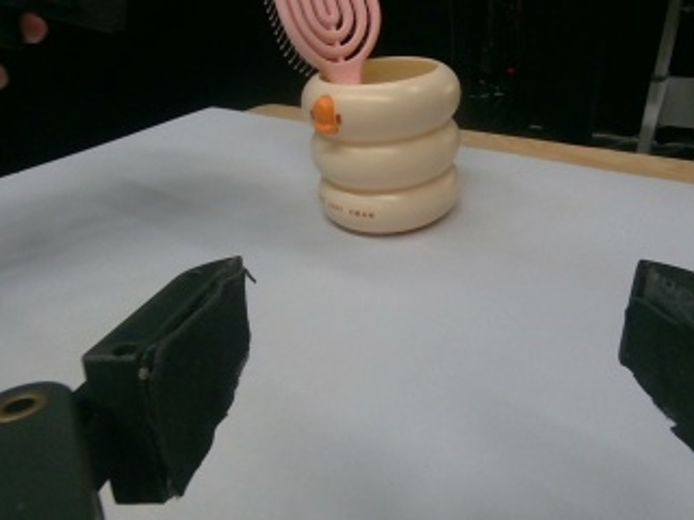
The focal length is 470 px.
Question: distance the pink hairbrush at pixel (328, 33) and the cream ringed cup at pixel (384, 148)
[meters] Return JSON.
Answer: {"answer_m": 0.084}

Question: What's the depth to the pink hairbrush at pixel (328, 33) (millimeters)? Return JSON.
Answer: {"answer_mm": 297}

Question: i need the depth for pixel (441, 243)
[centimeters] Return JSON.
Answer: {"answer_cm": 30.4}

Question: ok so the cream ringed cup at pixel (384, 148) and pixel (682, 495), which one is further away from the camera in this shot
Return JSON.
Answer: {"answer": "cream ringed cup at pixel (384, 148)"}

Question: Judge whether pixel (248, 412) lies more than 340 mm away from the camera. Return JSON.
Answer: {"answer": false}

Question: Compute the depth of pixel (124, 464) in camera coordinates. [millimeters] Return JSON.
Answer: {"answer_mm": 67}

